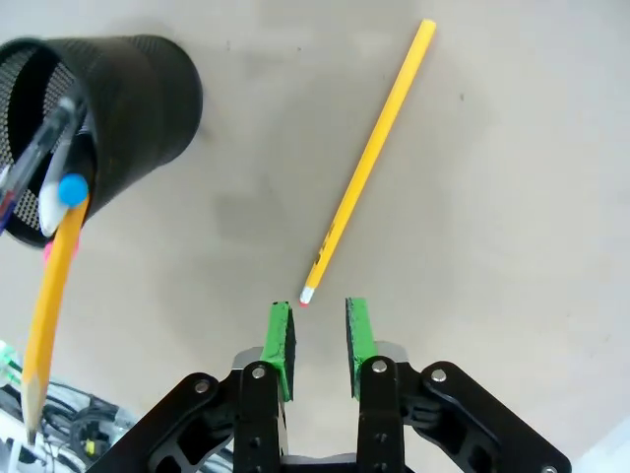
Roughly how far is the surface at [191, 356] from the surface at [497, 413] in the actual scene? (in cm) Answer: 24.9 centimeters
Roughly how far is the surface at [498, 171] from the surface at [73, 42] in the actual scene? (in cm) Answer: 21.6 centimeters
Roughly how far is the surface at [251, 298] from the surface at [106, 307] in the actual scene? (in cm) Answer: 12.9 centimeters
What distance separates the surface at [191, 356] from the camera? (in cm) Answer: Estimated at 27.2 centimeters.
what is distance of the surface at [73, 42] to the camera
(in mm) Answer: Roughly 91 millimeters.
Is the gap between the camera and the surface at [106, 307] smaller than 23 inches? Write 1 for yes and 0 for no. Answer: 1
